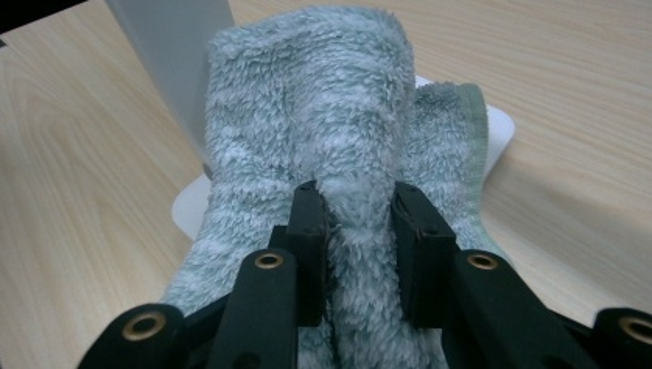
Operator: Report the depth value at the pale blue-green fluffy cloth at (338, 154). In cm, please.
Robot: 9.5
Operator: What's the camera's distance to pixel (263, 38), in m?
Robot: 0.121
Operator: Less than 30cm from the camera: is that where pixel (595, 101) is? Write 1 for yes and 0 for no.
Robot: 1
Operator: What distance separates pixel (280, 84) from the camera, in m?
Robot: 0.120
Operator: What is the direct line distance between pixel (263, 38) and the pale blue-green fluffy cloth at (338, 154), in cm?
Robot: 5.8
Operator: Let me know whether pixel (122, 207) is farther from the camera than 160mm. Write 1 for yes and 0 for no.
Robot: 1
